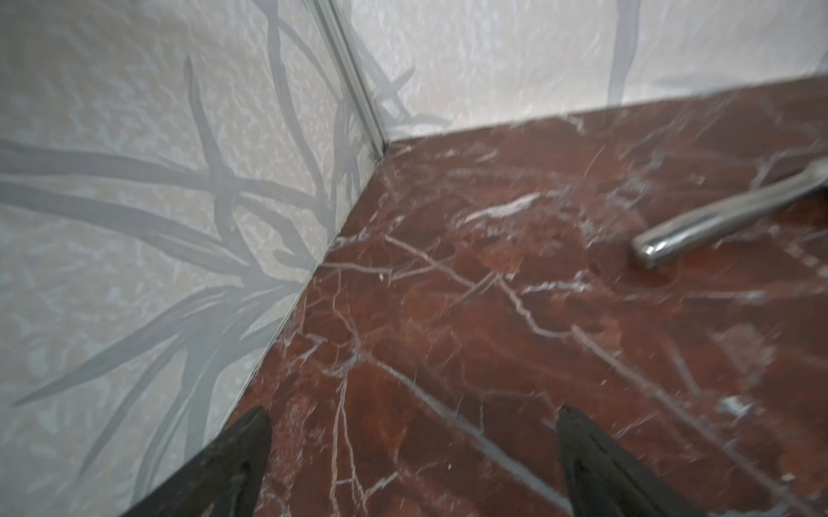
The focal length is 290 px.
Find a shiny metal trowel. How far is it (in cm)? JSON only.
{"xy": [705, 223], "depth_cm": 21.7}
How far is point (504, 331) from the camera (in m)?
0.243
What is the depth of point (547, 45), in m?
0.402
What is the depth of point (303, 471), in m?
0.223
